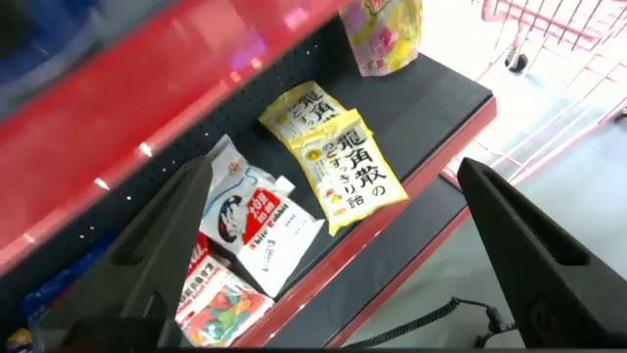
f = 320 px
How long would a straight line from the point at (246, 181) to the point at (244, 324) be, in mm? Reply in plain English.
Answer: Straight-line distance, the point at (246, 181) to the point at (244, 324): 211 millimetres.
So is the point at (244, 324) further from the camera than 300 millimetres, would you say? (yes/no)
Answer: yes
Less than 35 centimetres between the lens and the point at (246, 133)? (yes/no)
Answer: no
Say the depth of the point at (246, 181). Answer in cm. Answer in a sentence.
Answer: In this image, the depth of the point at (246, 181) is roughly 52.3 centimetres.
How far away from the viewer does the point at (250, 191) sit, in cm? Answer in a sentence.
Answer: Along the camera's viewing axis, the point at (250, 191) is 51.5 centimetres out.
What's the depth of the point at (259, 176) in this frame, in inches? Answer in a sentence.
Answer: The point at (259, 176) sits 20.7 inches from the camera.
